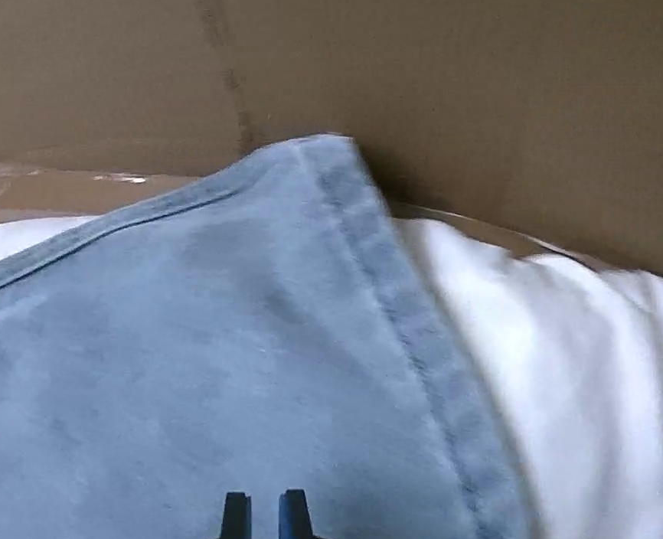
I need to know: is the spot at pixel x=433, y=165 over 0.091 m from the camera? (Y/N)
Y.
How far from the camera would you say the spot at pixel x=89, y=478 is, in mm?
It's about 162 mm away.
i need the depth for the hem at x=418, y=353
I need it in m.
0.181 m from the camera.
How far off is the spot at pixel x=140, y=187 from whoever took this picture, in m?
The spot at pixel x=140, y=187 sits about 0.262 m away.
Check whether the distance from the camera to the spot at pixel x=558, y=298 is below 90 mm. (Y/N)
N.
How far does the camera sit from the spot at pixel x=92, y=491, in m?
Looks like 0.158 m.
